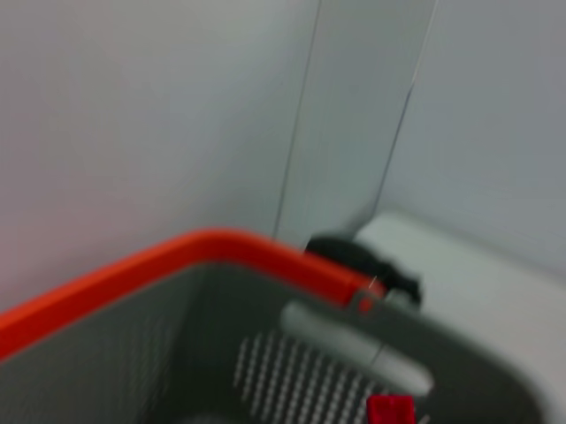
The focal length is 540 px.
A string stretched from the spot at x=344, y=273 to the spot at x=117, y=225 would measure 0.16 metres.
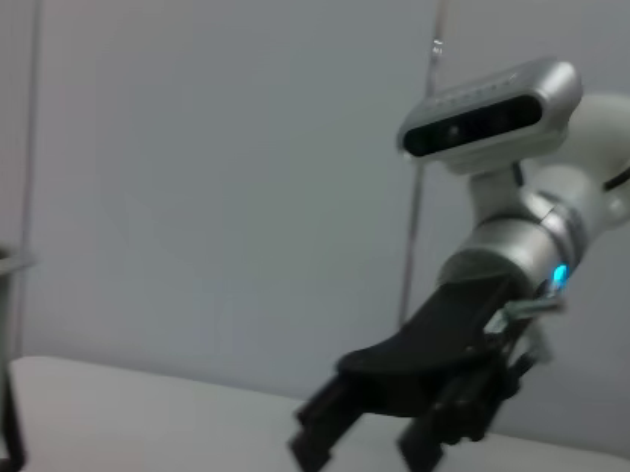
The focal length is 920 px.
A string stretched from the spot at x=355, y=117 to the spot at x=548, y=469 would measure 0.35 metres.
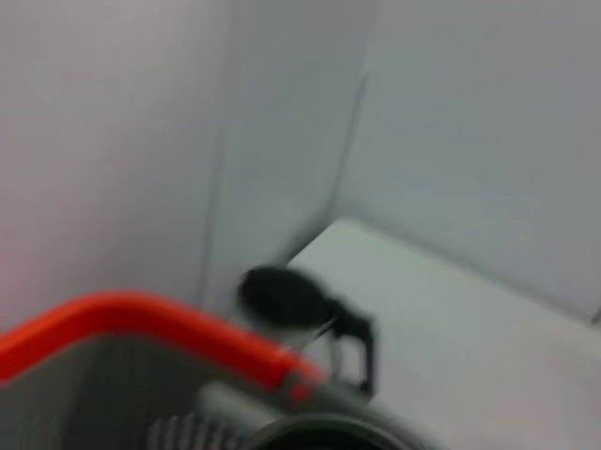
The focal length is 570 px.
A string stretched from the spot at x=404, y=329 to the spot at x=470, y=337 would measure 0.08 metres.
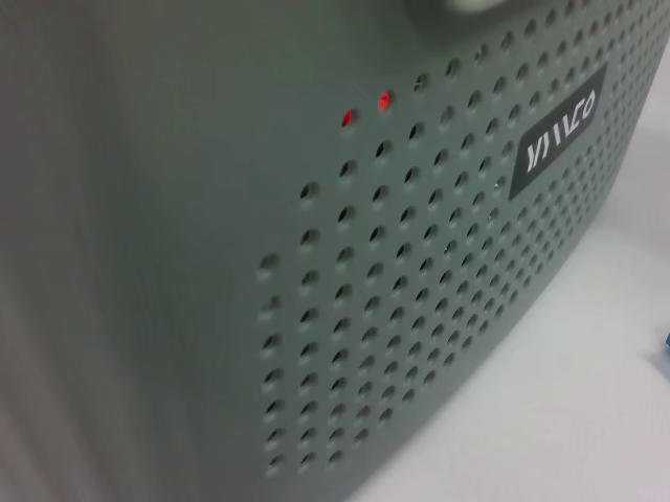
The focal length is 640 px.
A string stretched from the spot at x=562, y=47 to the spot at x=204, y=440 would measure 0.13 metres.
